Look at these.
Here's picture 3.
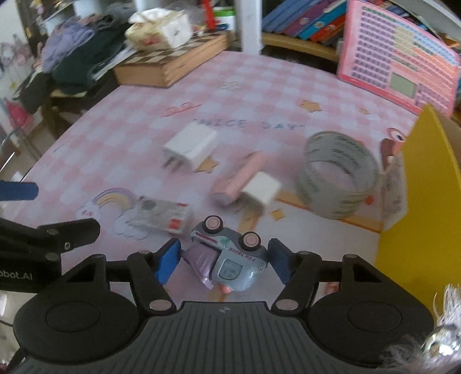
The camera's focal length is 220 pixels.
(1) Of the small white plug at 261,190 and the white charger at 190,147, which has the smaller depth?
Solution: the small white plug
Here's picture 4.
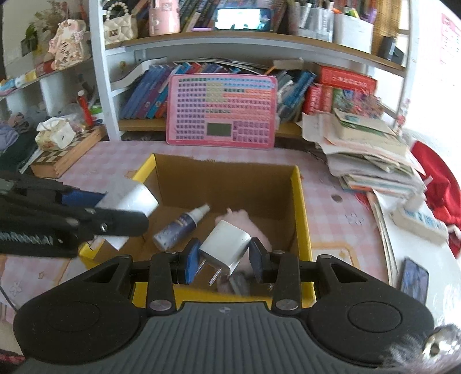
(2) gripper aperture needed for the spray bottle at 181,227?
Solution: 0.033 m
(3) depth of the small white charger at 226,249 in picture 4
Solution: 0.132 m
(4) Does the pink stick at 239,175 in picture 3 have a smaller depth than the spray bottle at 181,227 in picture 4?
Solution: yep
